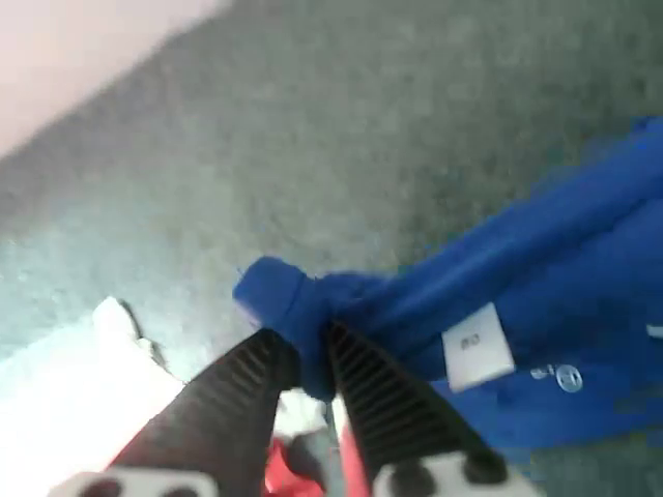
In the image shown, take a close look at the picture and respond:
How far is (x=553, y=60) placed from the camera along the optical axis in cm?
31.3

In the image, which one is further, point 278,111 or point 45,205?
point 45,205

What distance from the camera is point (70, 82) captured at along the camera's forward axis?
44.4cm

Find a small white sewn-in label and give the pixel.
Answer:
(477, 347)

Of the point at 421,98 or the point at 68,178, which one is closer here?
the point at 421,98

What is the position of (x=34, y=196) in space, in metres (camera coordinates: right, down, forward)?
(-0.284, -0.051, 0.451)

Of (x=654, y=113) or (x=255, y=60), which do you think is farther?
(x=255, y=60)

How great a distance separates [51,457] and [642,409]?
0.42 m

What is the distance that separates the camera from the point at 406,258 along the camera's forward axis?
12.48 inches

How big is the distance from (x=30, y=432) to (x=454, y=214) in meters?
0.39

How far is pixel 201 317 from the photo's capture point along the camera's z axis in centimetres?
36.1

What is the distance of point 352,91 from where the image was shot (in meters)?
0.36

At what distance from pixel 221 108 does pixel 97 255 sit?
166 mm

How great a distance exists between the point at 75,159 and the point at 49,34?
10.8 cm

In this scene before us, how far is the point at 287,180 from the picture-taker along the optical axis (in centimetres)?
36.0

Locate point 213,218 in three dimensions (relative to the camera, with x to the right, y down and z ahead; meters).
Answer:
(-0.093, -0.025, 0.375)

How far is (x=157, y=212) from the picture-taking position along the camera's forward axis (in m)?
0.40

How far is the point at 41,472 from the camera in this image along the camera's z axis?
383mm
